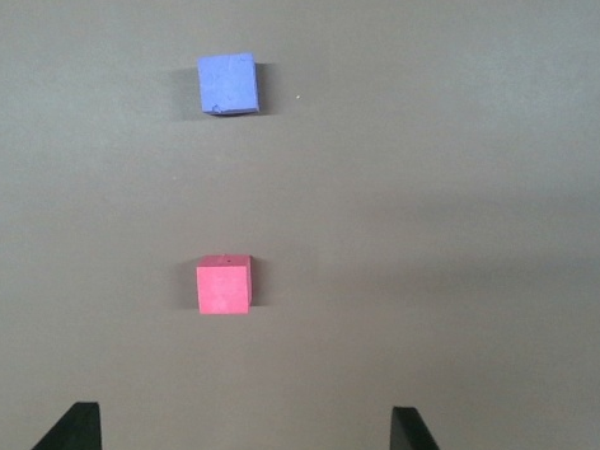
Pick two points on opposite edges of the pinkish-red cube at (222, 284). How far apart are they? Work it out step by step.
Physical size: about 6.7 cm
Edge pixels: (196, 284), (252, 284)
Size in the image = 252 - 196 = 56 px
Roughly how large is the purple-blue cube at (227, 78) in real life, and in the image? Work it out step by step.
Physical size: about 6.3 cm
Edge pixels: (225, 55), (231, 115)
Size in the image = sqrt((231 - 225)^2 + (115 - 55)^2) = 60 px
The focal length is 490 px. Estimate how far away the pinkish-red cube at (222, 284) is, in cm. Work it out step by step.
Distance from the camera = focal length * physical size / size in the image = 490 * 6.7 / 56 = 58.6 cm
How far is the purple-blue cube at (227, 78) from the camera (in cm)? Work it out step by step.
Distance from the camera = focal length * physical size / size in the image = 490 * 6.3 / 60 = 51.5 cm
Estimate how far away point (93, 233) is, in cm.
63.7
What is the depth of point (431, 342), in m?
0.663
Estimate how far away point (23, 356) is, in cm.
67.4
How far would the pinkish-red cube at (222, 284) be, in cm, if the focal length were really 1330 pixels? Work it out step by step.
Distance from the camera = focal length * physical size / size in the image = 1330 * 6.7 / 56 = 159.1 cm
